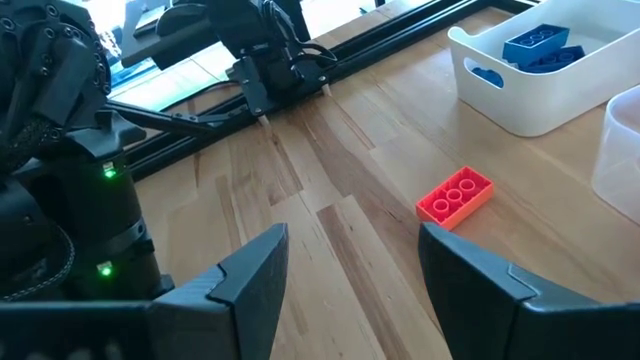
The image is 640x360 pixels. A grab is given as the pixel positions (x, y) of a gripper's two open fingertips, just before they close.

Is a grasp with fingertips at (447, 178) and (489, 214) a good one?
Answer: Yes

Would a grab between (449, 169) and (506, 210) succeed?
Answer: Yes

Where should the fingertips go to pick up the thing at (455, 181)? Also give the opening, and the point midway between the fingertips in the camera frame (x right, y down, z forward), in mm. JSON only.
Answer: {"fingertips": [[438, 183], [477, 225]], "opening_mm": 59, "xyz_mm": [122, 21, 303]}

